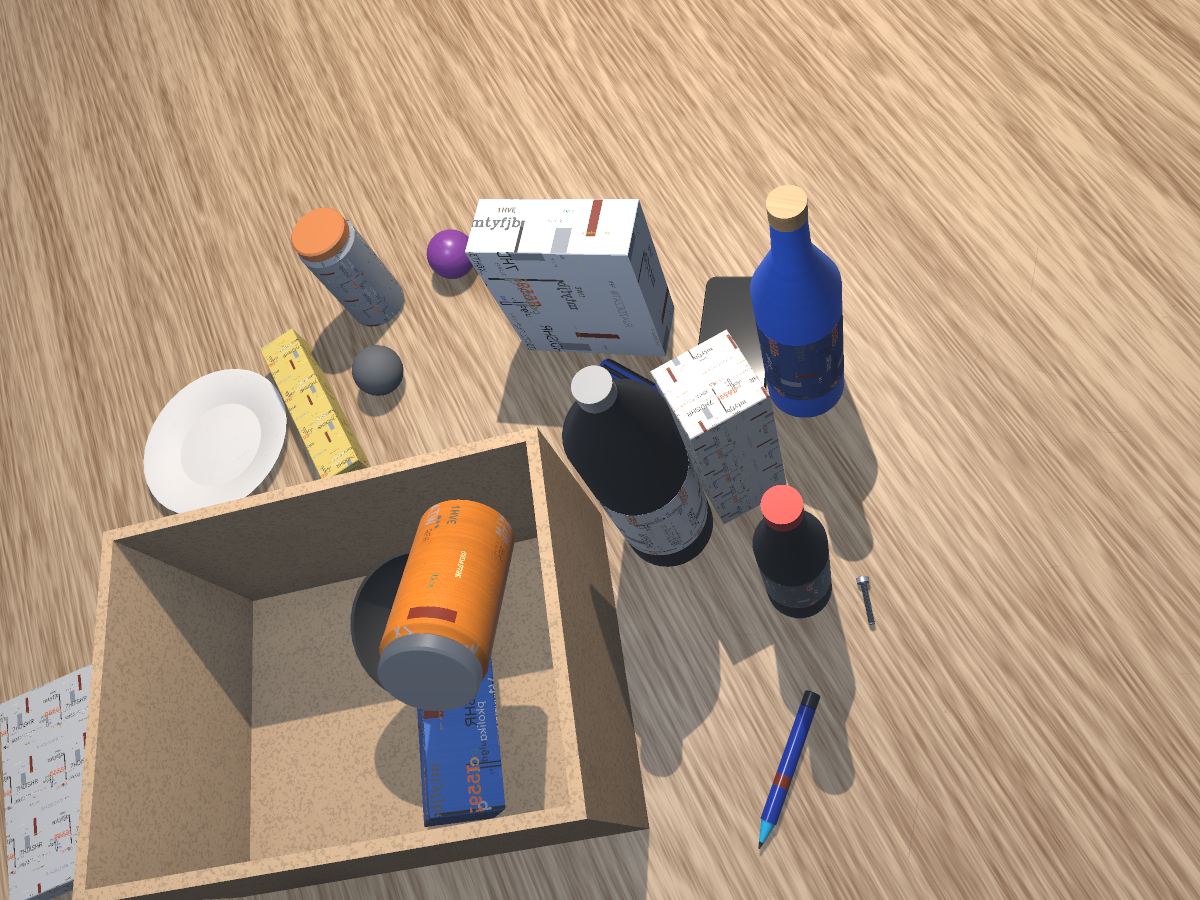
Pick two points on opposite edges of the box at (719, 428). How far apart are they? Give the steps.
True size ≈ 7.7 cm
Edge pixels: (685, 445), (771, 405)
Size in the image = √((771 - 685)² + (445 - 405)²) = 95 px
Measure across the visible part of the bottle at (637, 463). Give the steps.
True size ≈ 8.2 cm
Edge pixels: (594, 494), (679, 434)
Size in the image = √((679 - 594)² + (494 - 434)²) = 104 px
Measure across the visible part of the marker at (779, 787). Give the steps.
True size ≈ 13.8 cm
Edge pixels: (758, 848), (813, 692)
Size in the image = √((813 - 758)² + (848 - 692)²) = 165 px
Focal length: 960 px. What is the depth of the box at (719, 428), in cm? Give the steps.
Distance = focal length · true size / size in the image = 960 · 7.7 / 95 = 77.8 cm
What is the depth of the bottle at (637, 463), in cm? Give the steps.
Distance = focal length · true size / size in the image = 960 · 8.2 / 104 = 75.7 cm
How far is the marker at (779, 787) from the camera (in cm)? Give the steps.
Distance = focal length · true size / size in the image = 960 · 13.8 / 165 = 80.3 cm
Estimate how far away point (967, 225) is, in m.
1.00
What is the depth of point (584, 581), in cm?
81.6
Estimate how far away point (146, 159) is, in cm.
134.6
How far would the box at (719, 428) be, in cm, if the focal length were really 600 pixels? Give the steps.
Distance = focal length · true size / size in the image = 600 · 7.7 / 95 = 48.6 cm
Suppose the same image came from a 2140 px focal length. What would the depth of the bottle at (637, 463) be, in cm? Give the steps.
Distance = focal length · true size / size in the image = 2140 · 8.2 / 104 = 168.7 cm
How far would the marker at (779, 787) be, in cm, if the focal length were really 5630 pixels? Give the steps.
Distance = focal length · true size / size in the image = 5630 · 13.8 / 165 = 470.9 cm
